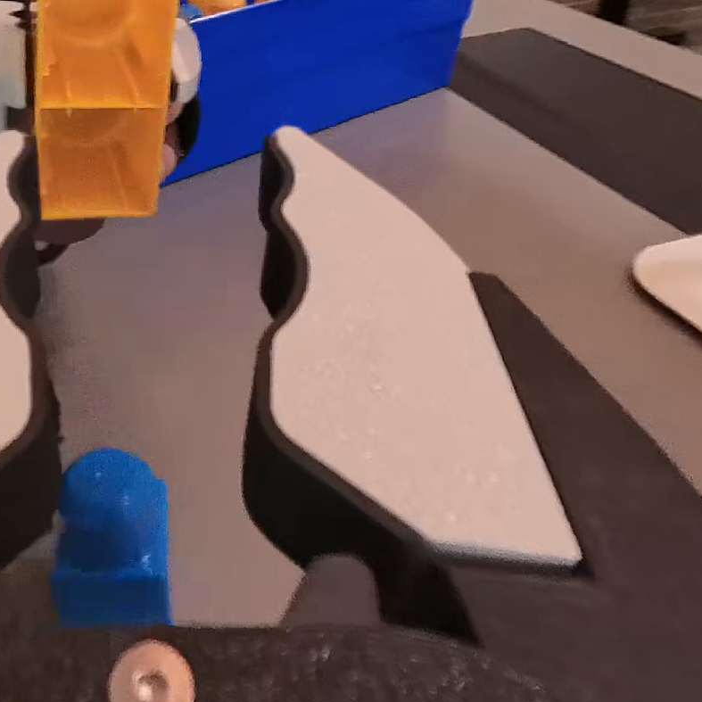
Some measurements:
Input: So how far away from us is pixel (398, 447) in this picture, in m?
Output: 0.078 meters
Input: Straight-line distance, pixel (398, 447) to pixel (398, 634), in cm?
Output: 2.0 centimeters
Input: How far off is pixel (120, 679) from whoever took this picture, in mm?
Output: 55 millimeters
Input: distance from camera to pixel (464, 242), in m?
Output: 0.392 meters
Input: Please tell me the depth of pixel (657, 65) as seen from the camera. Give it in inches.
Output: 23.0 inches
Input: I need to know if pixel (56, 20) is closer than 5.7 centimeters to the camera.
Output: no
